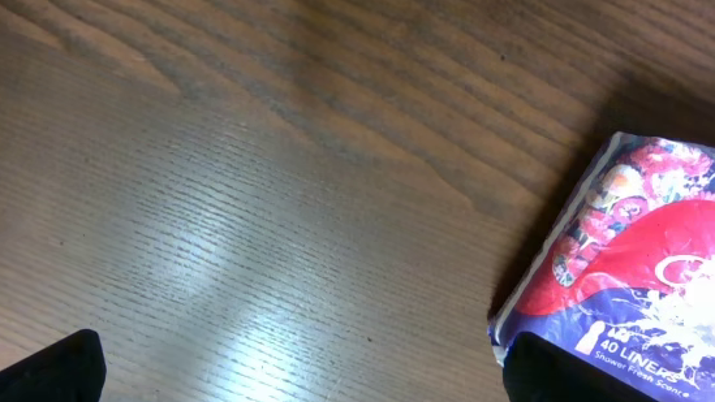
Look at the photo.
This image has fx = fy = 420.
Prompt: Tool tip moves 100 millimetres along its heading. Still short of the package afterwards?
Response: nope

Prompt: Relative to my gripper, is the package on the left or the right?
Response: right

